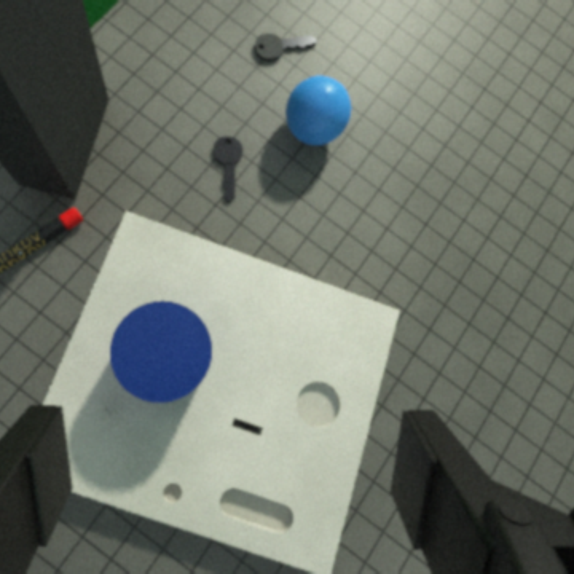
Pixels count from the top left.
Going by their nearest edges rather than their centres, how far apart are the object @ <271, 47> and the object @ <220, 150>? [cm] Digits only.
6.2
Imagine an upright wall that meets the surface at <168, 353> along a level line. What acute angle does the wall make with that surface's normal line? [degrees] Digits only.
0
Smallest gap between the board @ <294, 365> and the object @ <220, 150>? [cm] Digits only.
3.1
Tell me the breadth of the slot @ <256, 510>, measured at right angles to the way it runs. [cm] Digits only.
1.5
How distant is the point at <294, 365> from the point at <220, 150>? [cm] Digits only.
14.0
